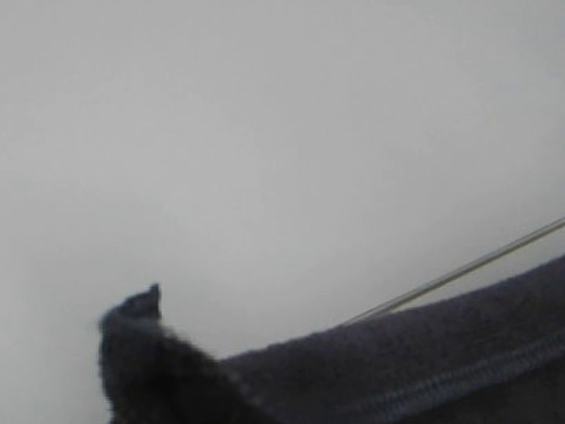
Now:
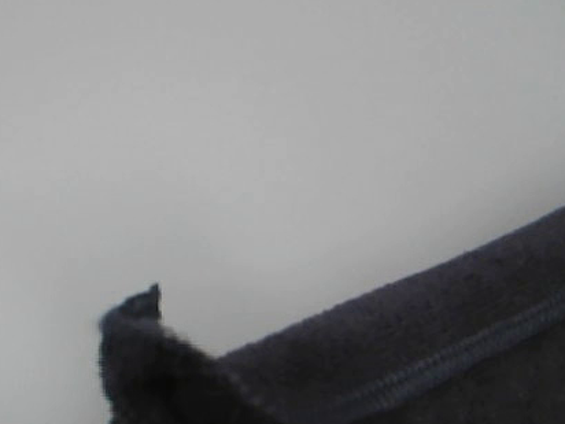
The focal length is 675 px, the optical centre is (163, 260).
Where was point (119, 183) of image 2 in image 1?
[107, 203]
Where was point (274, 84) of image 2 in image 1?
[254, 110]
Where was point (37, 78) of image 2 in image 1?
[26, 96]
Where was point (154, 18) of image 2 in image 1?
[139, 39]
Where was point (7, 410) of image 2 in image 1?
[3, 423]
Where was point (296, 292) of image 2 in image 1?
[273, 314]
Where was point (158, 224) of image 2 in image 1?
[144, 245]
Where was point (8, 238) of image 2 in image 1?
[1, 255]
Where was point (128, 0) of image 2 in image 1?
[114, 20]
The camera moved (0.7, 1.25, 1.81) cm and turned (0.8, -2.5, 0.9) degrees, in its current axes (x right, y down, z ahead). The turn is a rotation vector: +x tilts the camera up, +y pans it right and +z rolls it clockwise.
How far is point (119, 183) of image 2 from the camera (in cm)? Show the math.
Match in image 1: (107, 203)
Lens distortion: small
With the camera's turn undone = (107, 203) rotated by (-0.8, 2.5, -0.9) degrees = (136, 213)
Shift in y = 213 - 183 = 30 px
Pixels from centre = 213 - 260 = -47 px
Depth = (focal length * move down - pixels from centre * move ahead) / shift = (675 * 1.25 - (-47) * 1.81) / 30 = (843.75 - (-85.07)) / 30 = 928.82 / 30 = 31.0 cm
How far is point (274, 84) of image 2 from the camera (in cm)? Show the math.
Match in image 1: (254, 110)
Lens distortion: small
With the camera's turn undone = (254, 110) rotated by (-0.8, 2.5, -0.9) degrees = (282, 117)
Shift in y = 117 - 84 = 33 px
Pixels from centre = 117 - 260 = -143 px
Depth = (focal length * move down - pixels from centre * move ahead) / shift = (675 * 1.25 - (-143) * 1.81) / 33 = (843.75 - (-258.83)) / 33 = 1102.58 / 33 = 33.4 cm
